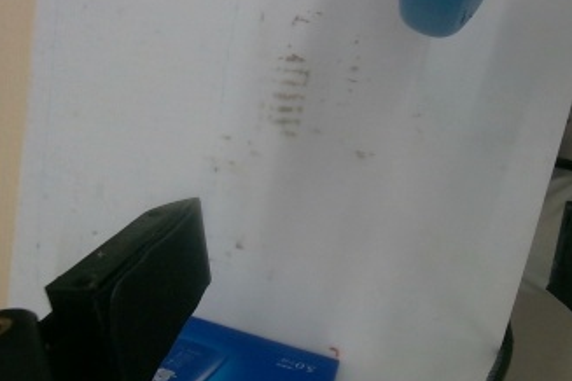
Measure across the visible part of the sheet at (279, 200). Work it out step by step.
Real span ≈ 51.4 cm
Edge pixels: (18, 200), (541, 200)
Span in the image = 541 - 18 = 523 px
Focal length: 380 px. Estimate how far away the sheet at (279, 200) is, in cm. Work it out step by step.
Distance = focal length · real span / span in the image = 380 · 51.4 / 523 = 37.3 cm
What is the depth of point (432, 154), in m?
0.333
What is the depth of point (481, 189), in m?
0.331
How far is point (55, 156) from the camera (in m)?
0.382
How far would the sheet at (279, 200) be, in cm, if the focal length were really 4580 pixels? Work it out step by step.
Distance = focal length · real span / span in the image = 4580 · 51.4 / 523 = 450.1 cm
